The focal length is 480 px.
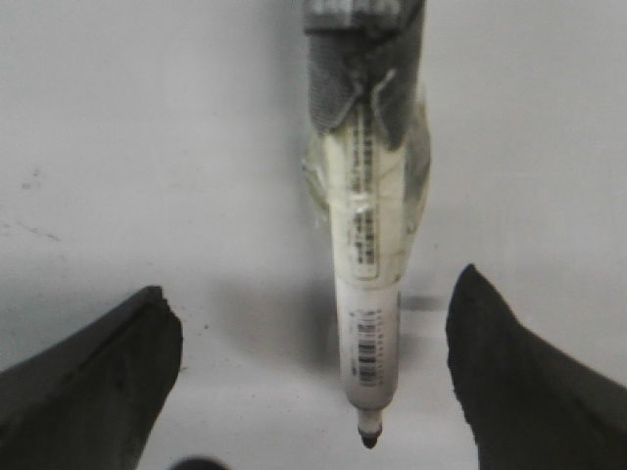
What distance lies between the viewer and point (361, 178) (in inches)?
3.55

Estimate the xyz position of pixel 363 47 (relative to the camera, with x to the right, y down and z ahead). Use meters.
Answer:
(0.008, -0.026, 0.077)

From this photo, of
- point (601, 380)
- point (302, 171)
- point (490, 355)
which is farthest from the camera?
point (302, 171)

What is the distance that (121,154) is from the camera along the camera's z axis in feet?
0.373

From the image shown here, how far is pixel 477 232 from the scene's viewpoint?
0.127 metres

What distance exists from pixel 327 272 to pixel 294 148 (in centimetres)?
3.6

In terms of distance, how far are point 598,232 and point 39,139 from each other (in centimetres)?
14.2

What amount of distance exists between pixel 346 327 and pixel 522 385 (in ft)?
0.133

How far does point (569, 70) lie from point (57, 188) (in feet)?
0.404

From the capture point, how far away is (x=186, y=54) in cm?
10.5

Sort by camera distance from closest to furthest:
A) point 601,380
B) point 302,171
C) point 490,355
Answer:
point 601,380 < point 490,355 < point 302,171

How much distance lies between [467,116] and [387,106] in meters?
0.039

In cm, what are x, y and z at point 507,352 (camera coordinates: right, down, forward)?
(3.6, 2.5, 8.9)

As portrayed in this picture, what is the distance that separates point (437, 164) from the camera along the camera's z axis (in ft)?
0.389

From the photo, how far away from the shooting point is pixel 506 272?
5.25 inches

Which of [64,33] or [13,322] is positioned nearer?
[64,33]

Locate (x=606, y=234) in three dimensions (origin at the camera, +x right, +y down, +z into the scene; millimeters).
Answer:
(78, 6, 129)

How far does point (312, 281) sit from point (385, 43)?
0.072m

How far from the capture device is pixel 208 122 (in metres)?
0.111

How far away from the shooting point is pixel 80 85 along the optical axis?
0.107m

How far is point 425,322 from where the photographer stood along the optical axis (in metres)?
0.140

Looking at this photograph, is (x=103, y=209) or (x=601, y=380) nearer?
(x=601, y=380)
